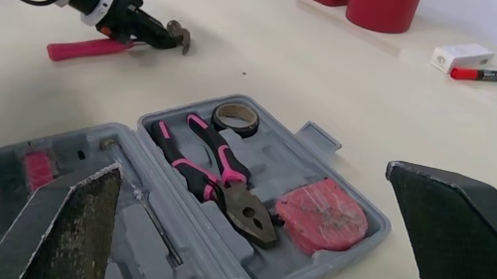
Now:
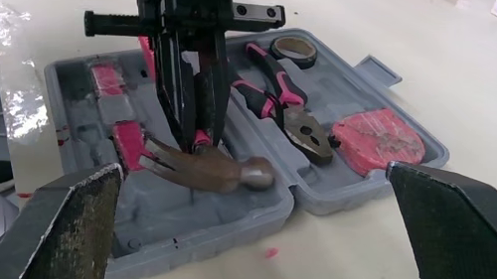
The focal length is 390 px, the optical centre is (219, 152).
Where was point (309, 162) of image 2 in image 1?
[253, 248]
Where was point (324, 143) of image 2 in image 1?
[267, 226]
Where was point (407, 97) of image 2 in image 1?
[350, 160]
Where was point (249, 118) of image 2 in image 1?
[189, 205]
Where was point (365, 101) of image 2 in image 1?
[308, 170]
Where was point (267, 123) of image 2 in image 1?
[209, 207]
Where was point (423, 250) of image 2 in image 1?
on the gripper
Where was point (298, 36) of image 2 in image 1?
[240, 102]
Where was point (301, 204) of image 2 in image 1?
out of view
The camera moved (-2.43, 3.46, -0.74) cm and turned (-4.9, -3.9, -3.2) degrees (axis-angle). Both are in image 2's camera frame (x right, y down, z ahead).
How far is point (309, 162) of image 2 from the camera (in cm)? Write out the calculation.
Match in image 1: (253, 248)
Lens distortion: small
Without the rotation = (253, 248) rotated by (4.9, 3.9, 3.2) degrees = (275, 216)
Disparity in y = 216 - 162 = 54 px
Pixels from centre = 216 - 152 = 64 px
Depth = (focal length × move down - pixels from centre × move ahead) / disparity = (390 × 3.46 - 64 × (-0.74)) / 54 = (1349.4 - (-47.36)) / 54 = 1396.76 / 54 = 25.9 cm
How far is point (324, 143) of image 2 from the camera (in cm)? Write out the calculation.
Match in image 1: (267, 226)
Lens distortion: small
Without the rotation = (267, 226) rotated by (4.9, 3.9, 3.2) degrees = (290, 196)
Disparity in y = 196 - 143 = 53 px
Pixels from centre = 196 - 152 = 44 px
Depth = (focal length × move down - pixels from centre × move ahead) / disparity = (390 × 3.46 - 44 × (-0.74)) / 53 = (1349.4 - (-32.56)) / 53 = 1381.96 / 53 = 26.1 cm
